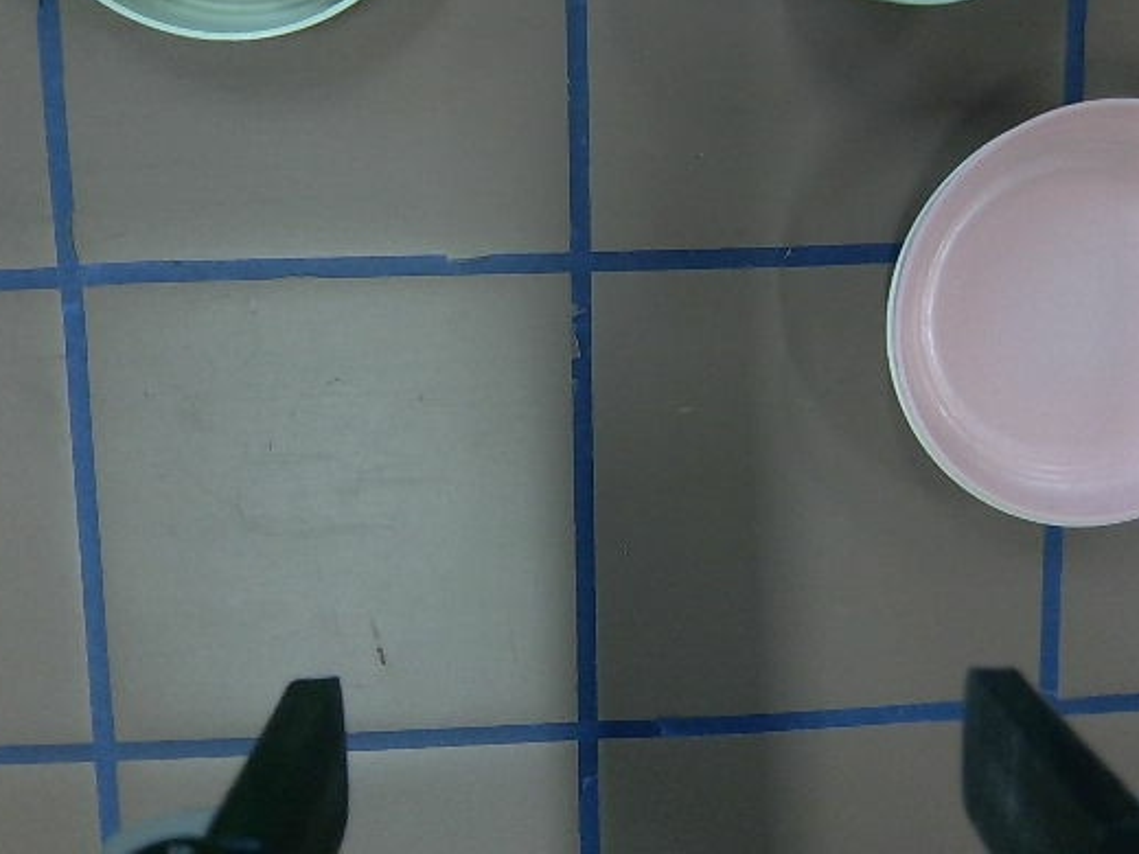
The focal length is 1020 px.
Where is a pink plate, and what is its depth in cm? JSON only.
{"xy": [1076, 296], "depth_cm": 49.9}
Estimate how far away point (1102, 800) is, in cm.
11.1
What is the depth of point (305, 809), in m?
0.12
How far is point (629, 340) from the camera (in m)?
0.50
